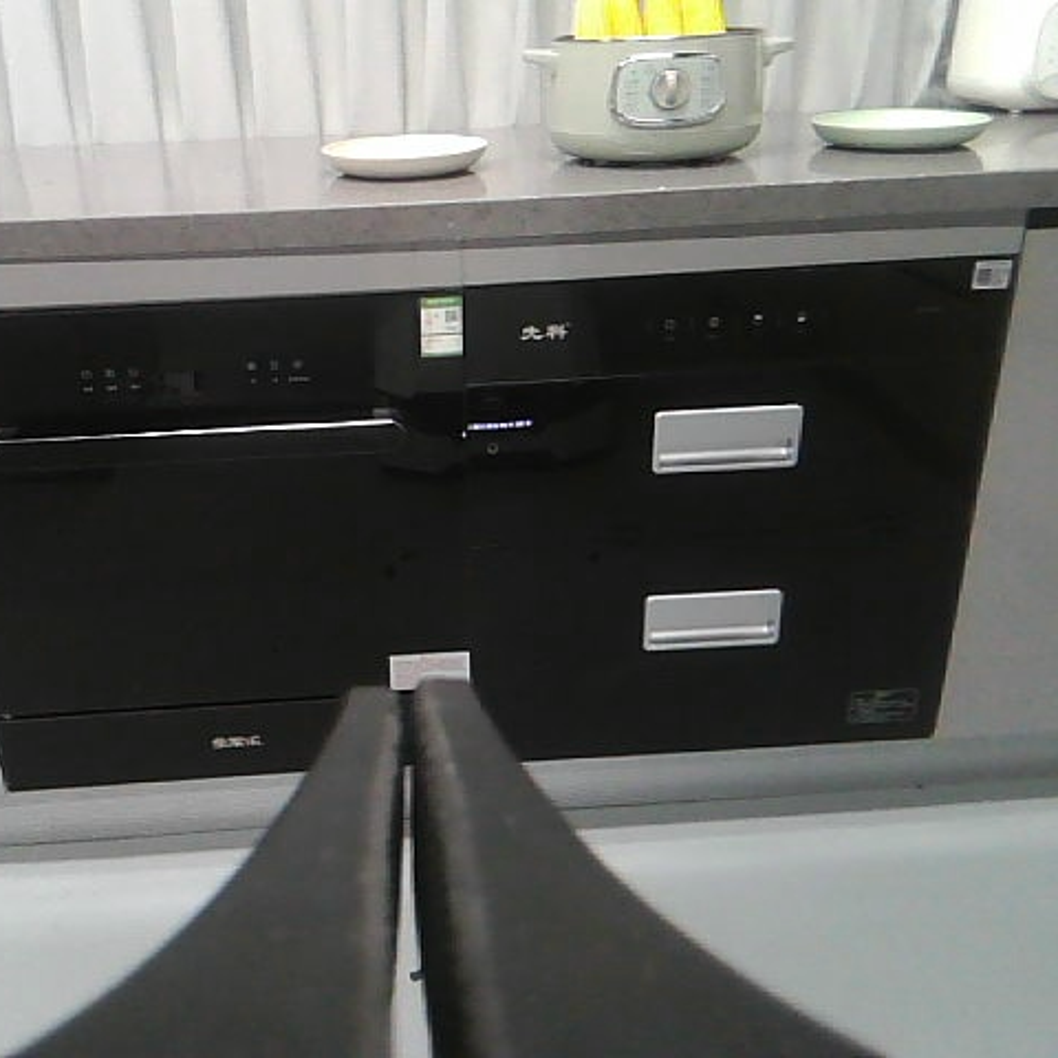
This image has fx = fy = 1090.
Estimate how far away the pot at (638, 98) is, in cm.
118.7
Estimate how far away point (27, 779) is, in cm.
135.8
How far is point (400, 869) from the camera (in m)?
0.085
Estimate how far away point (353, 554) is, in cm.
124.7
